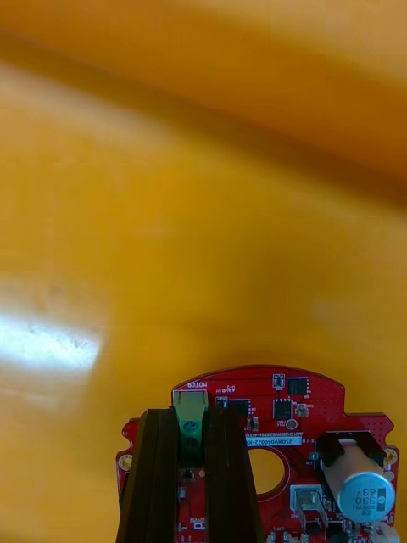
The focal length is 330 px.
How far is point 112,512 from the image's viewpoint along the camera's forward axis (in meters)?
0.17

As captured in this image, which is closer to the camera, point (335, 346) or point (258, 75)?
point (258, 75)

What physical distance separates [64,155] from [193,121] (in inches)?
1.77

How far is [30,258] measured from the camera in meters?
0.12

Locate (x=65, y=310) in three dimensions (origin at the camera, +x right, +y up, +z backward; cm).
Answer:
(-5.1, -1.9, -13.1)

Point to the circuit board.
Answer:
(279,415)

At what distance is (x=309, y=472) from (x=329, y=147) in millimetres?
115

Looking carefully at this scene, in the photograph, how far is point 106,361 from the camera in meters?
0.14

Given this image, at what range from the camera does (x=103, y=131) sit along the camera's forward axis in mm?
110

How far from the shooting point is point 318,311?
0.427ft

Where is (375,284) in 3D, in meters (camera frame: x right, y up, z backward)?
(0.069, -0.008, -0.126)

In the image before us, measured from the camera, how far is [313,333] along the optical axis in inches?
5.24

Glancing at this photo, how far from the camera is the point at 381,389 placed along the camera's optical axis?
14.2cm

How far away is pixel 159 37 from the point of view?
101 mm

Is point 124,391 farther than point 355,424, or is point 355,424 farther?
point 124,391

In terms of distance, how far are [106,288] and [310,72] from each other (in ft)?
0.33

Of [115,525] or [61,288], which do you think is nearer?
[61,288]
